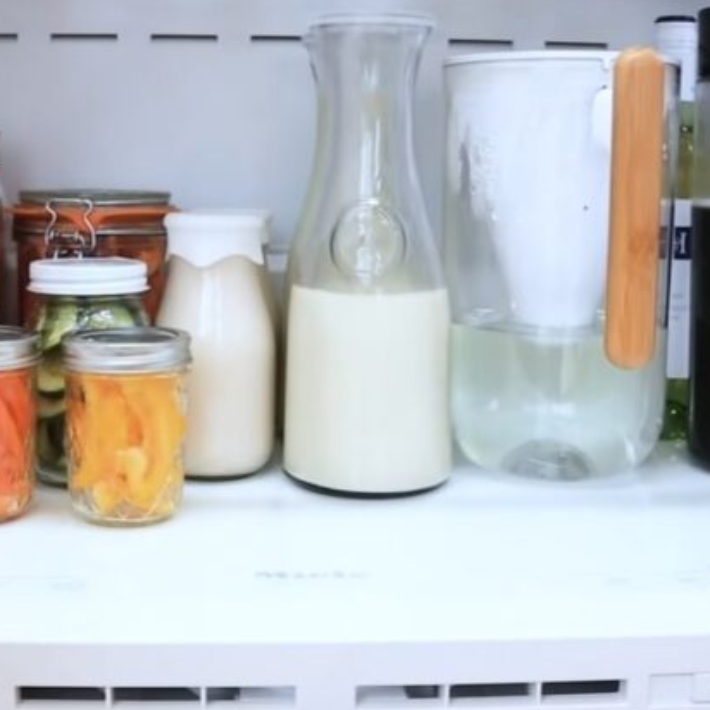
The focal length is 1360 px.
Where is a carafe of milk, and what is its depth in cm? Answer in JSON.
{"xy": [366, 278], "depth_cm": 76.6}
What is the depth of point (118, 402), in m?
0.710
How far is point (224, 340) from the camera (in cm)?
78.3
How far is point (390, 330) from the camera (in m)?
0.751
